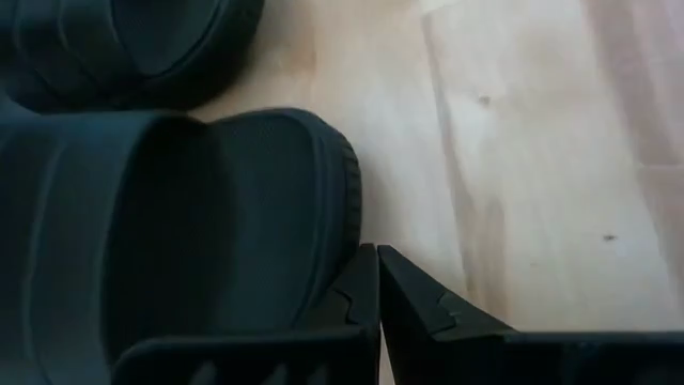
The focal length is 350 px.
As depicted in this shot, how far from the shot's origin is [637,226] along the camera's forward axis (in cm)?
8.4

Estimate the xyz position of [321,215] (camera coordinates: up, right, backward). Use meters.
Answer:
(-0.006, -0.007, -0.102)

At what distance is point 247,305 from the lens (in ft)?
0.357

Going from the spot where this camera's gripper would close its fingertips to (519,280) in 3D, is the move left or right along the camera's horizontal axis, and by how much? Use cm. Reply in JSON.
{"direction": "right", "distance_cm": 3.7}

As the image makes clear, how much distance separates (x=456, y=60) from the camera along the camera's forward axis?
0.114 meters

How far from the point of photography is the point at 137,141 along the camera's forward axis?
0.105 m

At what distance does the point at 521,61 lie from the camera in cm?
10.5

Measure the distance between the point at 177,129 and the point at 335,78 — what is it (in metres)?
0.061

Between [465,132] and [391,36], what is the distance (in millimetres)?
48

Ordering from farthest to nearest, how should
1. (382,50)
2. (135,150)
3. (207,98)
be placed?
(207,98), (382,50), (135,150)

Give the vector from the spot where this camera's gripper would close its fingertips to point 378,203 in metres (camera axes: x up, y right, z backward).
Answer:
(0.017, 0.001, -0.008)

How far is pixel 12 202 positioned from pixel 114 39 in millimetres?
75

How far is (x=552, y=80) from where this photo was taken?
100 millimetres

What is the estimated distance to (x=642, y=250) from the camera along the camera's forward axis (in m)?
0.082

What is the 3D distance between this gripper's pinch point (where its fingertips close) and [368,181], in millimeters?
27

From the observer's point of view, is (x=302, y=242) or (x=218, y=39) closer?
(x=302, y=242)

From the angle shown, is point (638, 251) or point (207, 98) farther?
point (207, 98)

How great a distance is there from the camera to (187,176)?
12.0cm

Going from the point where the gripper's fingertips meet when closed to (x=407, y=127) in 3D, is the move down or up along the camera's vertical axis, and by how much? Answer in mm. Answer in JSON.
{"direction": "up", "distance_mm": 42}

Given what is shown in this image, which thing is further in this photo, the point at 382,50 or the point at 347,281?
the point at 382,50

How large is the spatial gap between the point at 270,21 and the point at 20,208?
4.73 inches

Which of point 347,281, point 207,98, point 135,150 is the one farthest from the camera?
point 207,98

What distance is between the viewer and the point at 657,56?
0.292 feet

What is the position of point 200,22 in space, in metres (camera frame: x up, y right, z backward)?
(0.068, -0.057, -0.136)

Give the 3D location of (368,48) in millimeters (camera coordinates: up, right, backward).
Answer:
(56, 9, -132)

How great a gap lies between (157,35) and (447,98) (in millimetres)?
122

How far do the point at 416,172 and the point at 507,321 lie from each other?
1.99 inches
